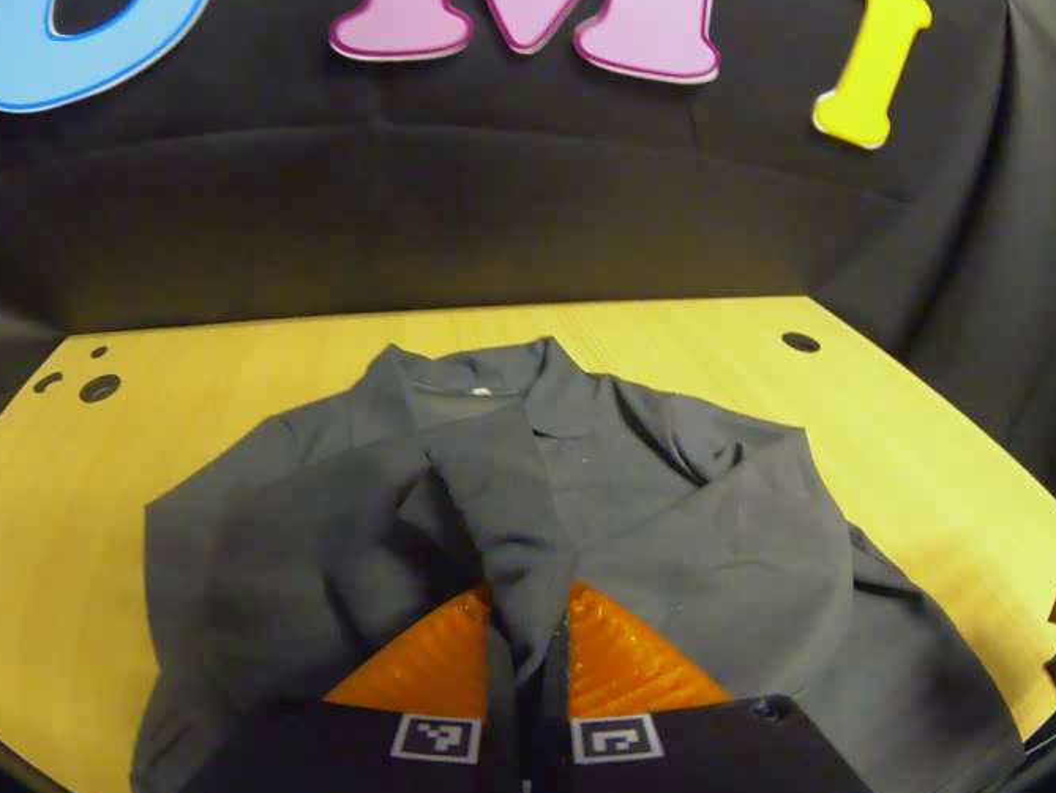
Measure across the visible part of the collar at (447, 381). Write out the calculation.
True size ≈ 21.5 cm
Endpoints: (365, 378), (595, 388)
Size in pixels = √((595 − 365)² + (388 − 378)²) = 230 px
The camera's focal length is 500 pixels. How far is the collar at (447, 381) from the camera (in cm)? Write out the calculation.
Depth = focal length × true size / size in pixels = 500 × 21.5 / 230 = 46.7 cm
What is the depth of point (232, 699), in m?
0.16
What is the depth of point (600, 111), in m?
0.43
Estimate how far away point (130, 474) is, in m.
0.32
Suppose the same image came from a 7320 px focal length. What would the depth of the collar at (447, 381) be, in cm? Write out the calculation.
Depth = focal length × true size / size in pixels = 7320 × 21.5 / 230 = 684.3 cm
